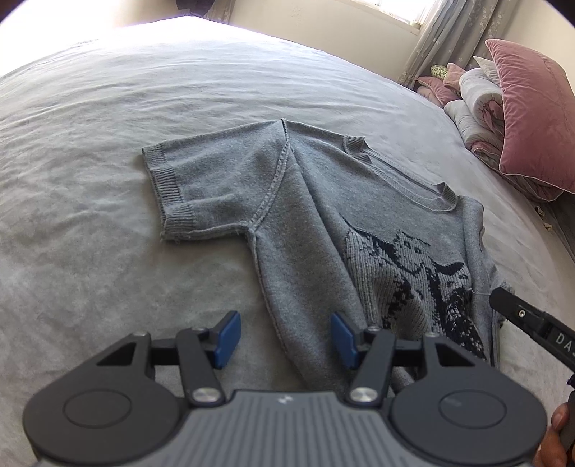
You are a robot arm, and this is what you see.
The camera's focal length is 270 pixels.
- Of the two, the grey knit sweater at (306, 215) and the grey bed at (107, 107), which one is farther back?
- The grey bed.
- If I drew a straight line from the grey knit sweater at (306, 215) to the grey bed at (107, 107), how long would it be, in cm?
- 31.8 cm.
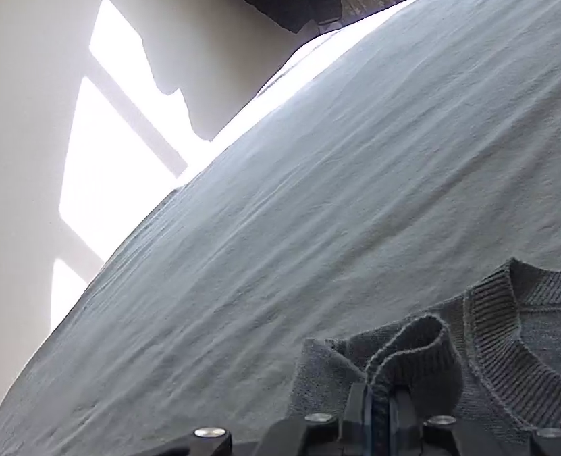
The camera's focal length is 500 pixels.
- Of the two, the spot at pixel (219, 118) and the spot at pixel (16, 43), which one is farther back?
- The spot at pixel (219, 118).
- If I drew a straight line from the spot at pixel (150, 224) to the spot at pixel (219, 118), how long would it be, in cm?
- 110.8 cm.
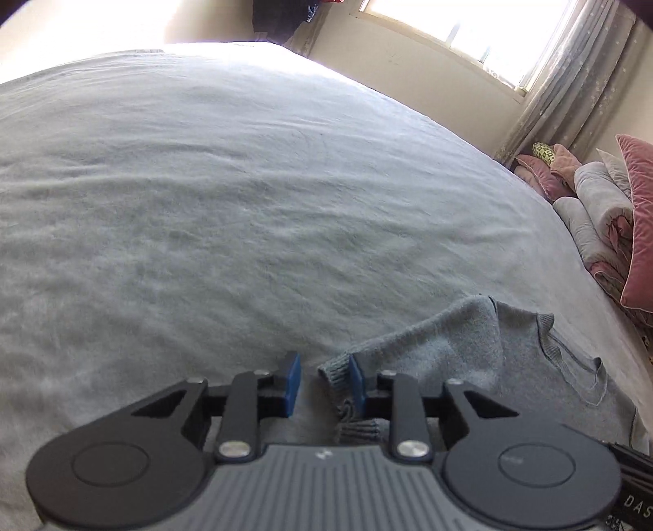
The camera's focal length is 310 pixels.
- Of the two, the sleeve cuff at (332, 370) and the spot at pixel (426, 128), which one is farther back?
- The spot at pixel (426, 128).
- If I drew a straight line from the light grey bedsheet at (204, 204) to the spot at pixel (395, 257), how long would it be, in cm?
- 16.1 cm.
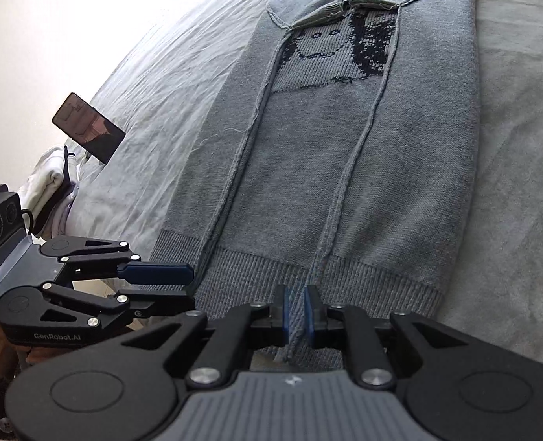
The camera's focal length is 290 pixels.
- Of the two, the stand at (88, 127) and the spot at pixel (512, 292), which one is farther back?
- The stand at (88, 127).
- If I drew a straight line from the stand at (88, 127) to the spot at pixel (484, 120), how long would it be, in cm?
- 60.3 cm.
